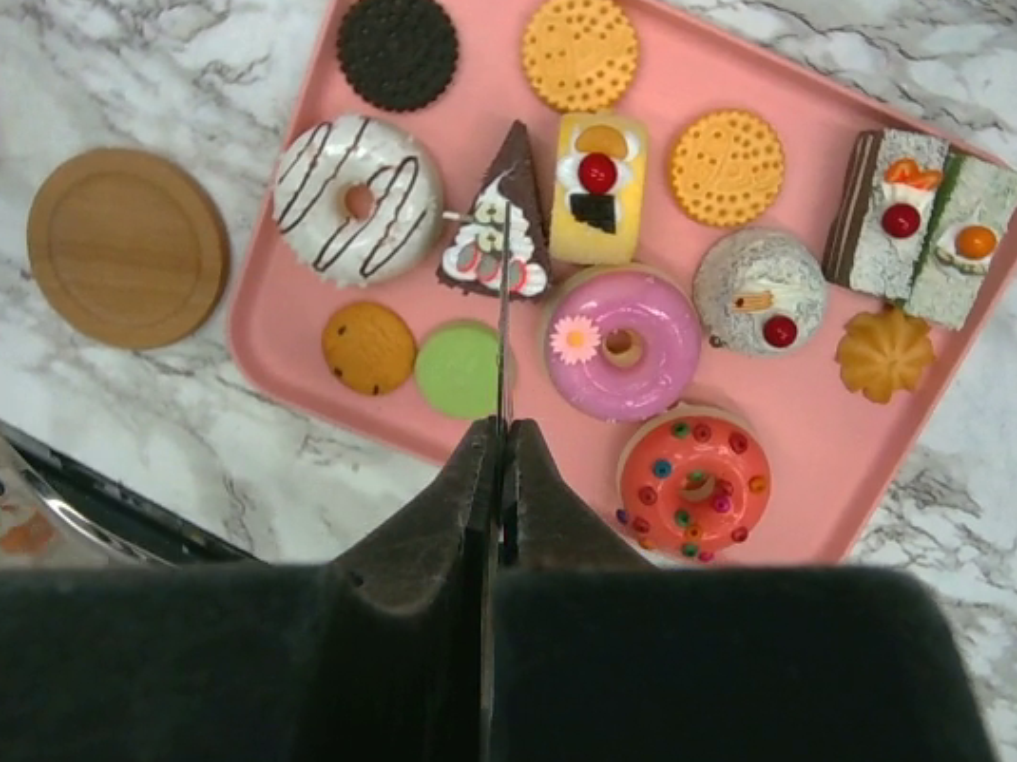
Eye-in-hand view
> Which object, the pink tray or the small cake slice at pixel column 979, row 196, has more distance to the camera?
the pink tray
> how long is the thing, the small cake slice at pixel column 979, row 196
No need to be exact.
0.06 m
